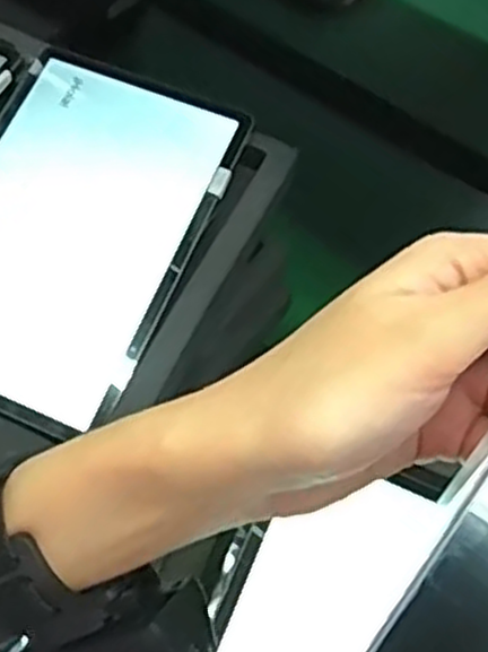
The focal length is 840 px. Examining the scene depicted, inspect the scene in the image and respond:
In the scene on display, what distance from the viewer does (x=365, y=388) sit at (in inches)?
8.08

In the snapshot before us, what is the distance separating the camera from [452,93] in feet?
3.93

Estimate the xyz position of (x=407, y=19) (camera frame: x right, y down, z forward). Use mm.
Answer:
(220, -418, 1167)

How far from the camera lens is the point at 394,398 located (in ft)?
0.68

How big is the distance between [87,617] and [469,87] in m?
1.07

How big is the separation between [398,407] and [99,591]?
0.12 metres

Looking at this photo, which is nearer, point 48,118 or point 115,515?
point 115,515

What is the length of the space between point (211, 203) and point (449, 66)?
2.462 ft

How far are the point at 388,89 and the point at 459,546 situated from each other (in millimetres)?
1096

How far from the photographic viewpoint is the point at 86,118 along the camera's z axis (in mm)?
582

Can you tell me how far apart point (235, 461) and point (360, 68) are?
1073 mm

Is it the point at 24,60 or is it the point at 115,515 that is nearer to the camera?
the point at 115,515

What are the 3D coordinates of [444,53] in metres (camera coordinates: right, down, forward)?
(0.274, -0.375, 1.183)

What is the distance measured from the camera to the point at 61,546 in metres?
0.24

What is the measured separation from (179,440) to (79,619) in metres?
0.09

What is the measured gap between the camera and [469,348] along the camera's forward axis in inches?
8.37

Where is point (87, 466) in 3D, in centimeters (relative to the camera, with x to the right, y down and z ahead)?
(-4.4, 3.9, 23.5)

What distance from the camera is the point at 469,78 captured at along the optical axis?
1187 mm

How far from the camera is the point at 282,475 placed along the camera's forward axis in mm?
219

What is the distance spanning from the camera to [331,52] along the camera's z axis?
3.902 feet
